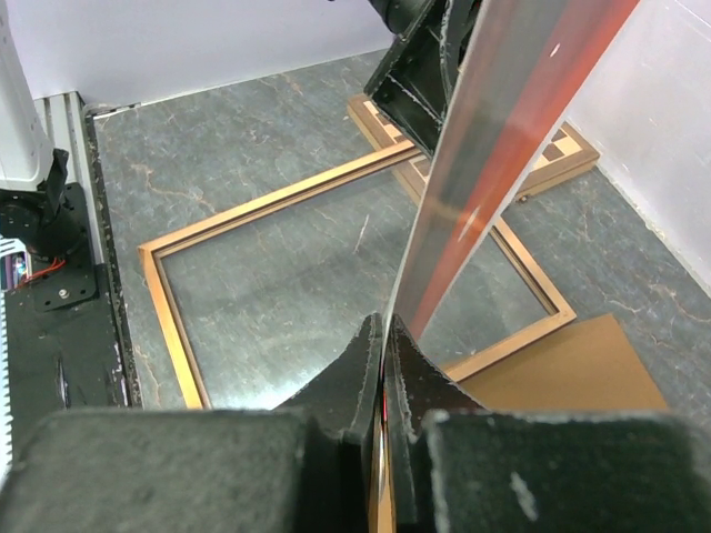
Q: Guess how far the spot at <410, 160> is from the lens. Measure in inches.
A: 27.6in.
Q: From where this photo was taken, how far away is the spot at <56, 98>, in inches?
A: Roughly 31.9in from the viewpoint.
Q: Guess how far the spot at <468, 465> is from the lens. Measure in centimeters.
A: The spot at <468, 465> sits about 3.1cm away.
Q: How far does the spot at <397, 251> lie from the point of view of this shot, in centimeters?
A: I'd estimate 64.5cm.
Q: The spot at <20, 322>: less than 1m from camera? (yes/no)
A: yes
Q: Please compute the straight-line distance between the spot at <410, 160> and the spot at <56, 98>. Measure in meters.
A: Approximately 0.591m.
